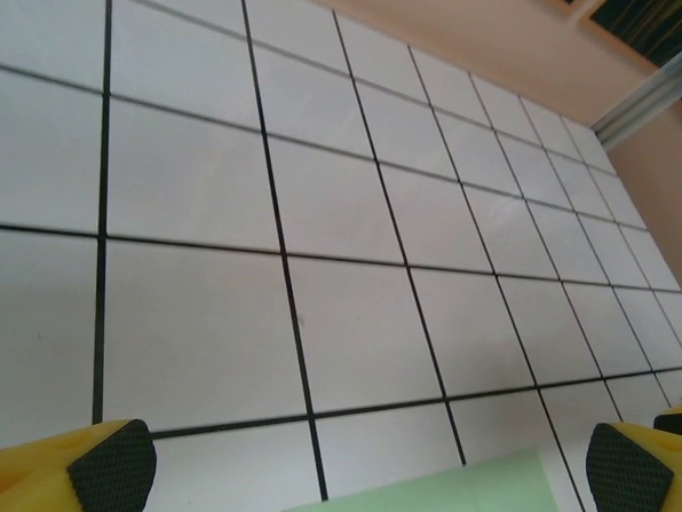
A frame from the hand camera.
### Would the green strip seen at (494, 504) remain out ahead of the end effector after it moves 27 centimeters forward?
No

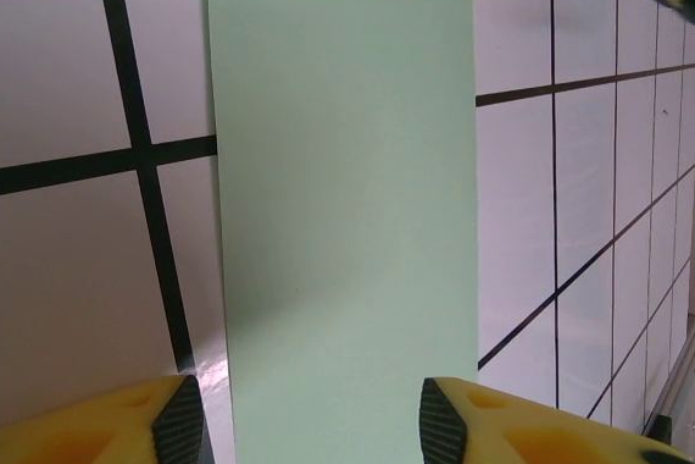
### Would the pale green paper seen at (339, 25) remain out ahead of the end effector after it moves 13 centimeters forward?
No

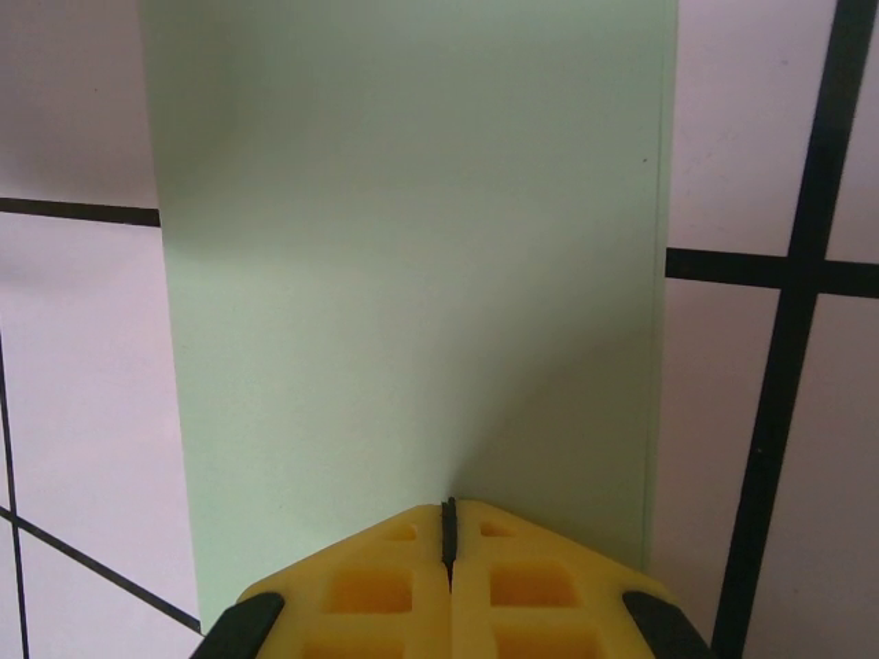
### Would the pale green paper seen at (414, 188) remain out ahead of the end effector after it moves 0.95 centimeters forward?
Yes

